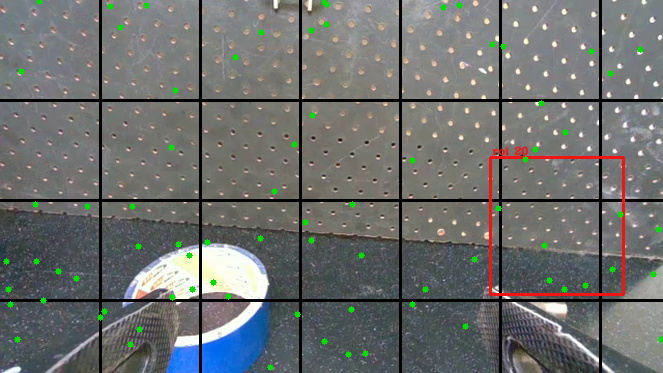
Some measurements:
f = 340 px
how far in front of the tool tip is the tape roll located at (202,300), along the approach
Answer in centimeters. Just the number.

12.8

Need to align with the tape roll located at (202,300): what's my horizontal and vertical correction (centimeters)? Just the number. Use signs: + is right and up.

[-10.8, -14.0]

